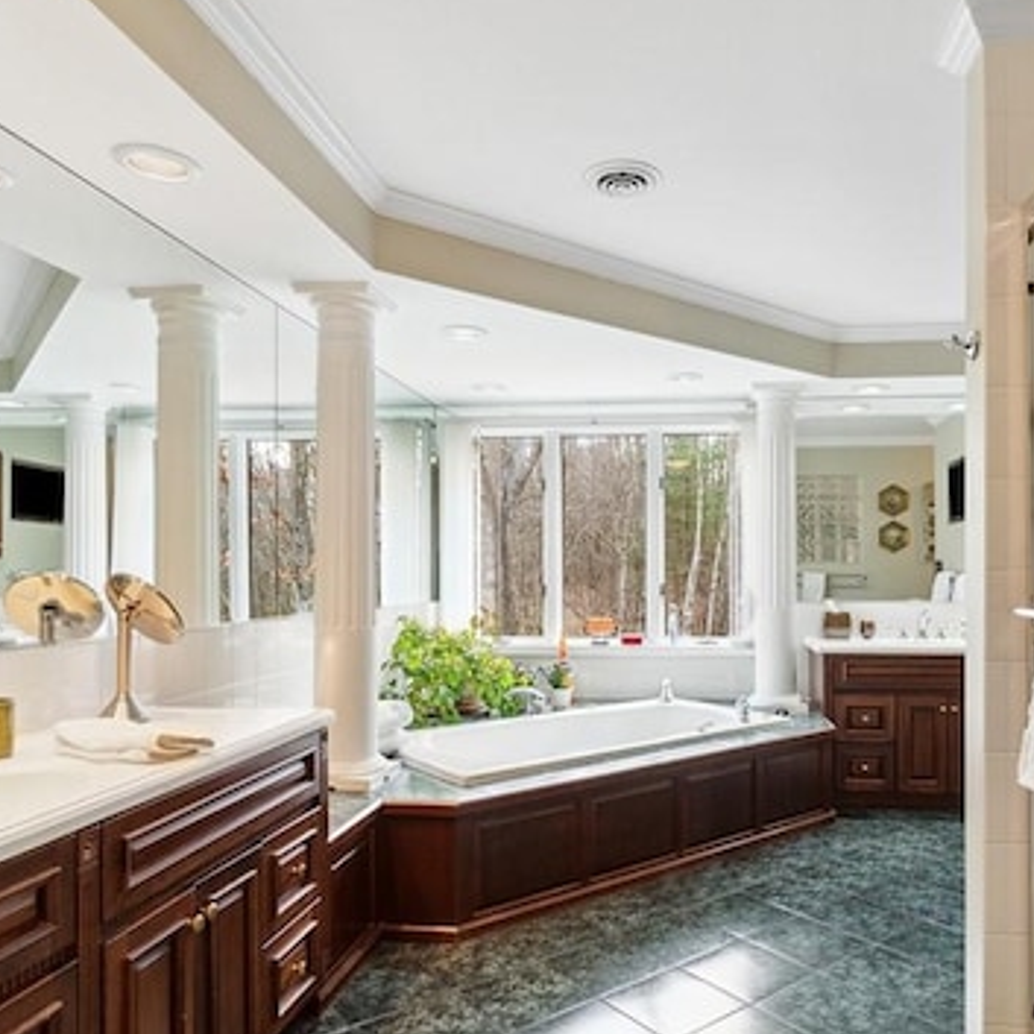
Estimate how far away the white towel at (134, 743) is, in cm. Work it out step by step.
Endpoints: (54, 738), (214, 744)
Physical span ≈ 35.0 cm
Span in the image = √((214 − 54)² + (744 − 738)²) = 160 px
Focal length ≈ 830 px
Depth = focal length × physical span ÷ span in the image = 830 × 35.0 ÷ 160 = 181.6 cm
